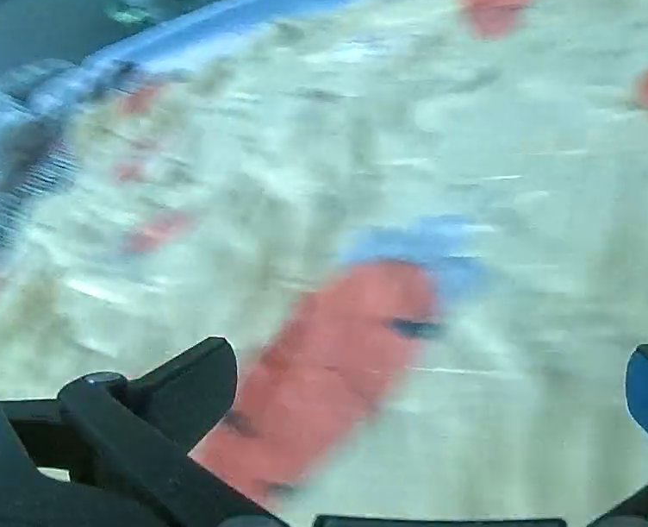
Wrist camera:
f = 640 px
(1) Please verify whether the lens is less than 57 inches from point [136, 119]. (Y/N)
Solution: Y.
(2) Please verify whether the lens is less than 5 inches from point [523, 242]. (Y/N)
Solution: N.
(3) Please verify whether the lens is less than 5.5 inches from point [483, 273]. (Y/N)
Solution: N.
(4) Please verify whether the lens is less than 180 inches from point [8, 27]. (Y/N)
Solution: Y.
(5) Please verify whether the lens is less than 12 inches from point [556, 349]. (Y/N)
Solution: Y.
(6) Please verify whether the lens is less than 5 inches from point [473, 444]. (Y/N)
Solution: N.
